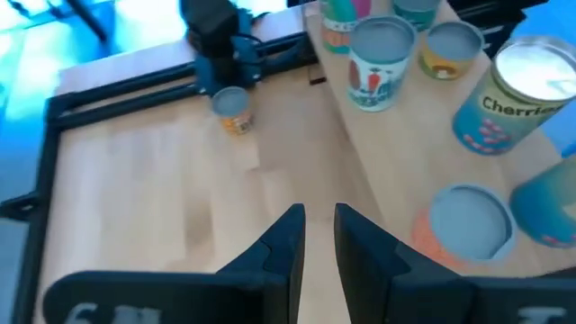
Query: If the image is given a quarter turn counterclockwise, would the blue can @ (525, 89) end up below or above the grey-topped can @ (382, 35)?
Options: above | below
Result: above
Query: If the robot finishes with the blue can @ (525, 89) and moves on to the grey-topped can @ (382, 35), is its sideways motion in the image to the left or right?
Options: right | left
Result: left
